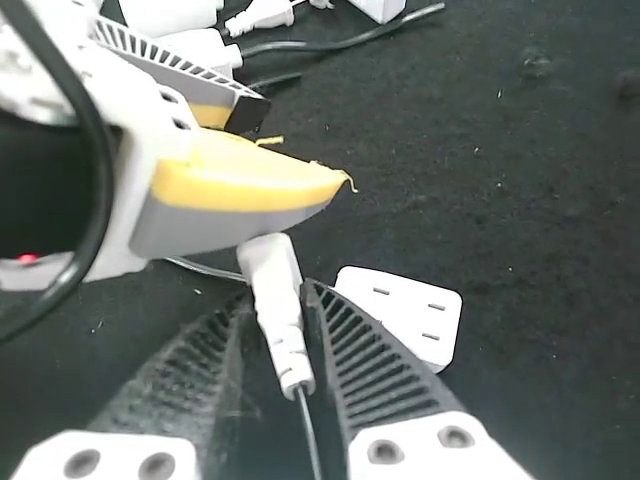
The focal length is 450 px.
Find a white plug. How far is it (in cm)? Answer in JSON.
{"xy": [268, 262], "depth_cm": 12.2}
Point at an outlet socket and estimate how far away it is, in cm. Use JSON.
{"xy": [405, 313], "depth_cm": 17.4}
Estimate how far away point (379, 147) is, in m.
0.239
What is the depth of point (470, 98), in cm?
25.7
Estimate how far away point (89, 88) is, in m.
0.085
